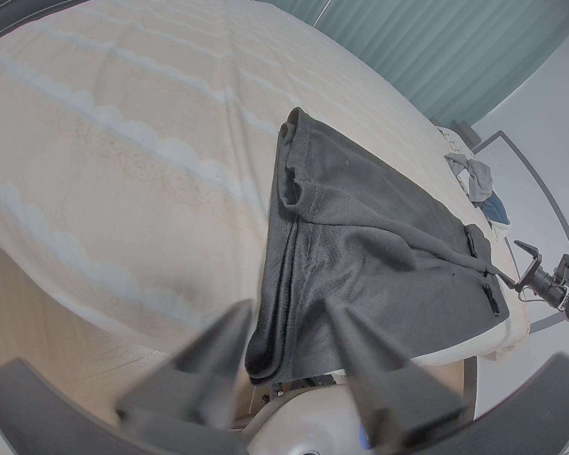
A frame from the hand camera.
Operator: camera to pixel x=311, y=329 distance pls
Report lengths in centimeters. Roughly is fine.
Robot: ~11 cm.
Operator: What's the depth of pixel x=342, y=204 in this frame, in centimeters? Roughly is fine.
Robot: ~14 cm.
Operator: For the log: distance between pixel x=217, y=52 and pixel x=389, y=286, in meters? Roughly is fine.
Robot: ~0.30 m.
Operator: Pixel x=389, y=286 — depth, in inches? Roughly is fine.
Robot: ~6 in.
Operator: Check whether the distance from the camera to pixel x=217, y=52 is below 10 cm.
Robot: No.
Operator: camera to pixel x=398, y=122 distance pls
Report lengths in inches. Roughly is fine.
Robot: ~17 in.
